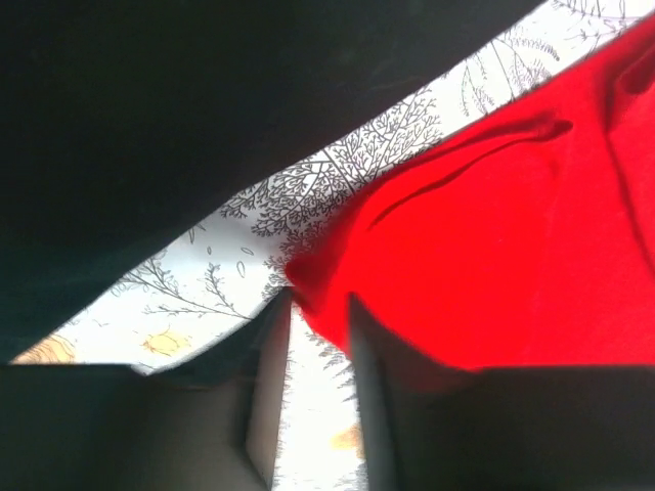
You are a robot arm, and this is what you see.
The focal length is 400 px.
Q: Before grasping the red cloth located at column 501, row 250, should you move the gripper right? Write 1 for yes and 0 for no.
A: 1
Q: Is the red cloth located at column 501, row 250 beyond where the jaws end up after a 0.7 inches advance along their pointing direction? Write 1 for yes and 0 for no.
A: 1
